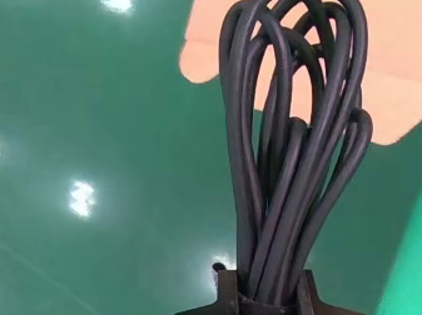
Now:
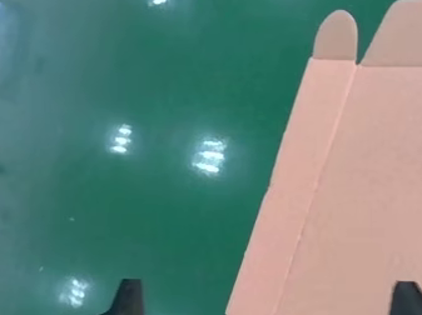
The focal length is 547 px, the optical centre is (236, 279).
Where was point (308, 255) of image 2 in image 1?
out of view
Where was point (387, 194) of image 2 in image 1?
out of view
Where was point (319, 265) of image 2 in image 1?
out of view
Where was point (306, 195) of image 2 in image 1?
out of view
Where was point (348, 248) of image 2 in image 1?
out of view
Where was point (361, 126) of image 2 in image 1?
out of view
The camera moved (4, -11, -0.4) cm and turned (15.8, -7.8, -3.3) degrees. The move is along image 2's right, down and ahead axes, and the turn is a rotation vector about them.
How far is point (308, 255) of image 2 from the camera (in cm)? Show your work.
In image 1: out of view, so can't triangulate
Estimated depth: about 43.0 cm
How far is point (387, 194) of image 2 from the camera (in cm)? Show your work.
In image 1: out of view, so can't triangulate
Estimated depth: about 39.0 cm
